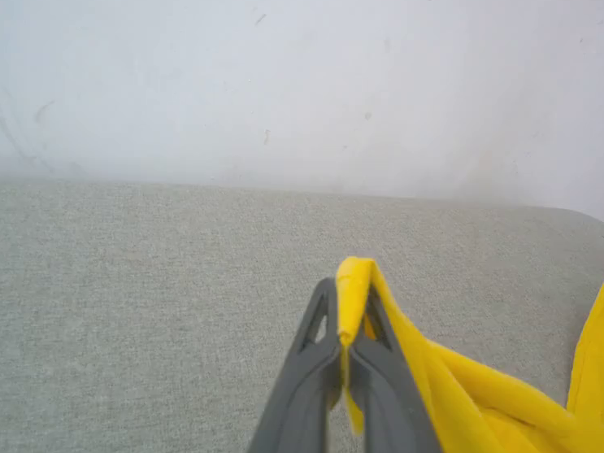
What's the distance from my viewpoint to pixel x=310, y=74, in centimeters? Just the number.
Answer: 47.0
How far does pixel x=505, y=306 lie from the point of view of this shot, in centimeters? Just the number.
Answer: 32.0
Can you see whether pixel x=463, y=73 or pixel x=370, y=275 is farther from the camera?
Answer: pixel x=463, y=73
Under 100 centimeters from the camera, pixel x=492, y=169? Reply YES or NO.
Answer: YES
